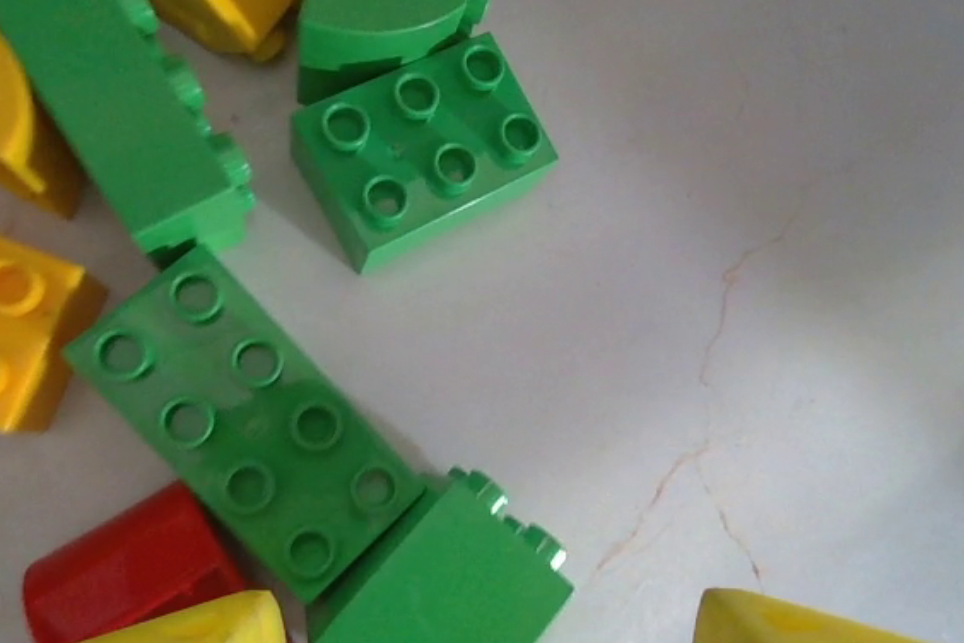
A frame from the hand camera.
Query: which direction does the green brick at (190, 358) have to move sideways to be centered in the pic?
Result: Right
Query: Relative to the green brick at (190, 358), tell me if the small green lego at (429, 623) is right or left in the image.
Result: Right
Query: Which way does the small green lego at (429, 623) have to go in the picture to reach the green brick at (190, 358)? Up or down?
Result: Up
